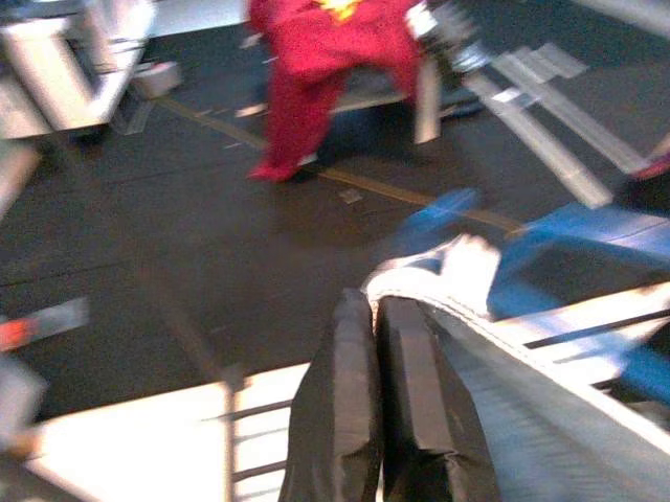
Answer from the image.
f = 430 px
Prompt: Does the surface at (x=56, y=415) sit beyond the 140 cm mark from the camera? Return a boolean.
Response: false

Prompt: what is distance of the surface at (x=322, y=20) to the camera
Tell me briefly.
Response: 116.9 cm or so.

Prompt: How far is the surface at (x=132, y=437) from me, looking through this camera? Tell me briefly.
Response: Maybe 88.7 cm.

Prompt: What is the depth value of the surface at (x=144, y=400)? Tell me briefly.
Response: About 94.0 cm.

